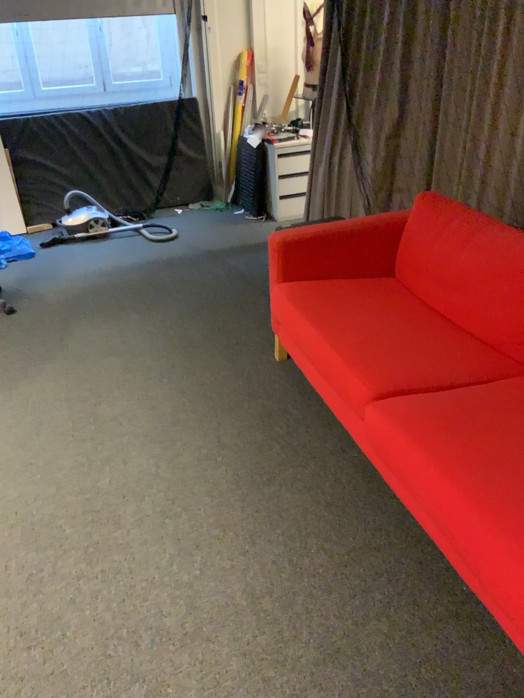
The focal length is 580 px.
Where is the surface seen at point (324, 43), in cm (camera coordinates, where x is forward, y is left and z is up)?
(351, -39, 179)

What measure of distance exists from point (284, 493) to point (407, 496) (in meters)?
0.56

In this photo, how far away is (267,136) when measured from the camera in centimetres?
469

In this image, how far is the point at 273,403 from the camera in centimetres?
252

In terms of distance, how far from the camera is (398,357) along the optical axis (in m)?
2.02

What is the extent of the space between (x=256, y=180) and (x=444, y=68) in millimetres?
2254

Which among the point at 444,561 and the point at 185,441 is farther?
the point at 185,441

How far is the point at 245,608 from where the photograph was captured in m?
1.64

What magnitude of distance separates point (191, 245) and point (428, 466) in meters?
3.19

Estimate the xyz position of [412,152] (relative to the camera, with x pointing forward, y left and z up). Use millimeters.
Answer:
(3176, -824, 1029)

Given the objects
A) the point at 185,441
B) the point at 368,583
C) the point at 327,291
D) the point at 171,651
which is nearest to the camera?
the point at 171,651

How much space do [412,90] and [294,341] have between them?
1.64 m

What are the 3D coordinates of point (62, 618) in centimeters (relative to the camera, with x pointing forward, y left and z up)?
(163, 56, -78)

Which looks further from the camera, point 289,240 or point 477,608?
point 289,240

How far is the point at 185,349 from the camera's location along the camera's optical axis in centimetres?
298

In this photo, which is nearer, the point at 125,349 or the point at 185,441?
the point at 185,441

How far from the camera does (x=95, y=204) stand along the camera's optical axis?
491 centimetres

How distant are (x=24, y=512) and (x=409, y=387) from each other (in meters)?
1.37

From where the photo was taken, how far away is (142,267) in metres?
4.03

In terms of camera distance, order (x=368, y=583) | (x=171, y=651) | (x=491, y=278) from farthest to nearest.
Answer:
(x=491, y=278) > (x=368, y=583) > (x=171, y=651)

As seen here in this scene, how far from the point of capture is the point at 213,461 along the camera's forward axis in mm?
2205

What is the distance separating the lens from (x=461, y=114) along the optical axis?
277cm

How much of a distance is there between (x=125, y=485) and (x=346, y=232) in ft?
4.62
